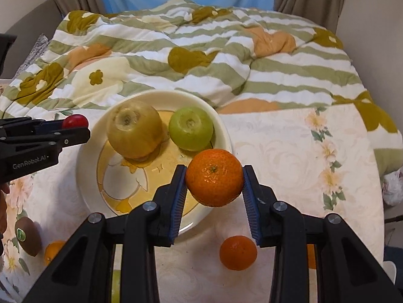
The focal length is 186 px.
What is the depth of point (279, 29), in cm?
77.4
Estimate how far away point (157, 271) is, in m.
0.149
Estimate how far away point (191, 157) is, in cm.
22.6
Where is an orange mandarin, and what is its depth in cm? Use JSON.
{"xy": [214, 181], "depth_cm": 9.8}
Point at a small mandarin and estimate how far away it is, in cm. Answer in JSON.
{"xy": [238, 252], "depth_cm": 14.1}
